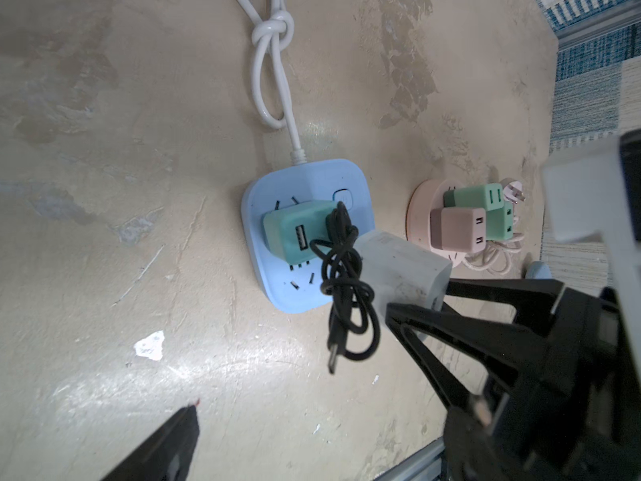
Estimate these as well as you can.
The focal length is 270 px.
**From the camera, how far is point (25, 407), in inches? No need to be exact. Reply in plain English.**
The z-distance from the camera to point (25, 407) is 6 inches.

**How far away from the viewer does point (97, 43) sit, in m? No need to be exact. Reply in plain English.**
The range from the camera to point (97, 43) is 0.14 meters.

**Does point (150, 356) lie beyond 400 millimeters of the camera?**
No.

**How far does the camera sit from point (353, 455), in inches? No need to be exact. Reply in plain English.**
Point (353, 455) is at a depth of 12 inches.

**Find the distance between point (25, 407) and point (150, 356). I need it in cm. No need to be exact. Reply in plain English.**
Measured point to point, point (25, 407) and point (150, 356) are 6 centimeters apart.

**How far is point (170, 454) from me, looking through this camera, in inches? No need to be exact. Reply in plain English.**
Point (170, 454) sits 3 inches from the camera.

